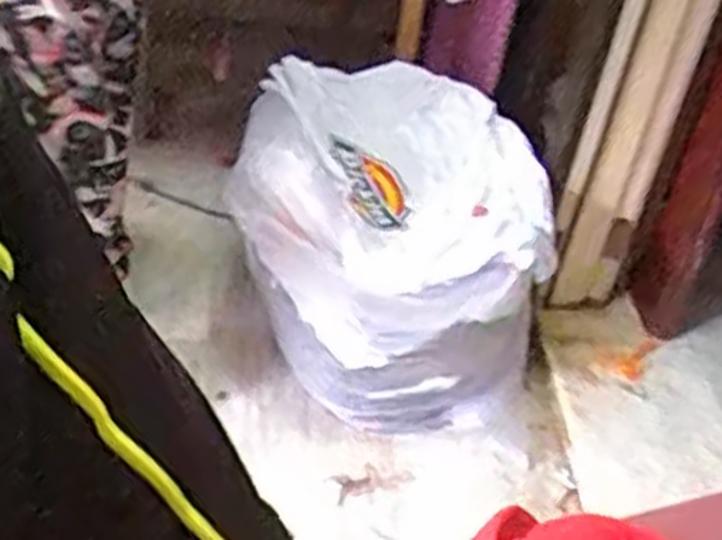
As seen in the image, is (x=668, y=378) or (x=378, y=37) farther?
(x=378, y=37)

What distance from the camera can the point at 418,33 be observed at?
76.57 inches

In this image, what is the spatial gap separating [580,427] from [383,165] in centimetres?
54.9

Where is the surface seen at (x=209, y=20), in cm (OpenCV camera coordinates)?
(-36.5, -60.1, 247.4)

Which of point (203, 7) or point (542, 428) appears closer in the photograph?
point (542, 428)

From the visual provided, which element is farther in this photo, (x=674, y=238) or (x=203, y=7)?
(x=203, y=7)

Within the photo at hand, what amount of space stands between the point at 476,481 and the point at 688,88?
685 millimetres

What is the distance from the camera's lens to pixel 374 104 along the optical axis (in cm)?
174.0

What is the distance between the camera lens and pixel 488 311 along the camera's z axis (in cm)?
154.5

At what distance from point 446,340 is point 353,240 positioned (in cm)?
22.5

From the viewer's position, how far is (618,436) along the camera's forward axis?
5.563 feet

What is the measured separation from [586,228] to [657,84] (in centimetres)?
33.9

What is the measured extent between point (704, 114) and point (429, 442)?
0.66 meters

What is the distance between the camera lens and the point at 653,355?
1.82 meters

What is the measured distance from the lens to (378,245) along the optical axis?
1.59m

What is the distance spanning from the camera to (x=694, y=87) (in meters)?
1.52

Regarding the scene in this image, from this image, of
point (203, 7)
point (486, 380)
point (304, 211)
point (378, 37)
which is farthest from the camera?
point (203, 7)

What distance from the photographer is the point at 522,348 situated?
5.897ft

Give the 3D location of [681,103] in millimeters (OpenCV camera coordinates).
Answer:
(499, -260, 1579)

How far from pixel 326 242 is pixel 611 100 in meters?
0.55

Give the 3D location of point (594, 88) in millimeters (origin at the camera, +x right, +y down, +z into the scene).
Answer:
(385, -299, 1676)

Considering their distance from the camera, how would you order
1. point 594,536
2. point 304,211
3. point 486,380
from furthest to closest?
point 486,380
point 304,211
point 594,536

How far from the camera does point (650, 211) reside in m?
1.87
